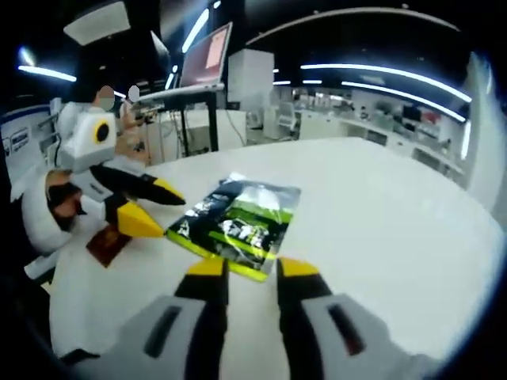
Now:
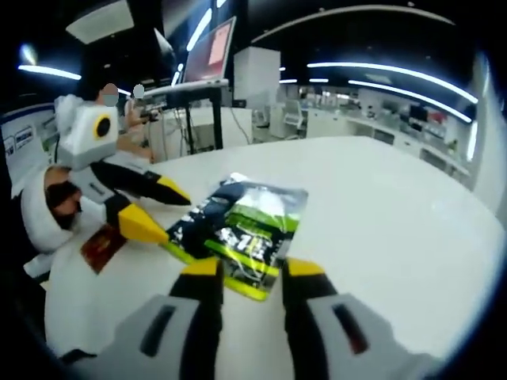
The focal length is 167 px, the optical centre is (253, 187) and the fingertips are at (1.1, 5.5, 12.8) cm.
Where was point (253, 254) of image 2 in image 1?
[253, 242]
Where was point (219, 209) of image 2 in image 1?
[220, 205]
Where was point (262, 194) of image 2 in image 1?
[259, 191]
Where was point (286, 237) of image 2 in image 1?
[281, 228]
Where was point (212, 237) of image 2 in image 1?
[215, 229]
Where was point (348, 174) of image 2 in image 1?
[340, 174]
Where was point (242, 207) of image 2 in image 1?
[241, 202]
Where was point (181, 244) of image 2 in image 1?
[188, 235]
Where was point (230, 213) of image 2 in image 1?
[231, 208]
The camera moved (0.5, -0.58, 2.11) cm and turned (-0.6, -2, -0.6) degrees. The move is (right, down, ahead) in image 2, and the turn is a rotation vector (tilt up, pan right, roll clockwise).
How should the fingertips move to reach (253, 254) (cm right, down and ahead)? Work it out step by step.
Match in image 1: (253, 242)
Lens distortion: too large to triangulate
Depth ~ 13.8 cm
Right of the camera ~ 0.0 cm
Down from the camera ~ 5.9 cm
From the fingertips = (right, down, depth) - fingertips = (0.0, 5.9, 13.8) - (1.1, 5.5, 12.8) = (-1.1, 0.4, 1.0) cm
Would the fingertips close on that exact spot? maybe
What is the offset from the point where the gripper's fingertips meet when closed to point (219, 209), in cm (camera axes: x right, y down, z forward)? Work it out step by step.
Match in image 1: (220, 205)
Lens distortion: small
Without the rotation = (220, 205) rotated by (0.6, 2, 0.6) degrees = (226, 203)
Shift in x = 226 - 219 = 7 px, too small to triangulate
Depth ~ 19.3 cm
Right of the camera = (x - centre x) * depth / focal length = (219 - 253) * 19.3 / 167 = -3.9 cm
Down from the camera = (y - centre y) * depth / focal length = (209 - 187) * 19.3 / 167 = 2.5 cm
From the fingertips = (right, down, depth) - fingertips = (-3.9, 2.5, 19.3) - (1.1, 5.5, 12.8) = (-5.0, -3.0, 6.5) cm
Would the fingertips close on that exact spot? no
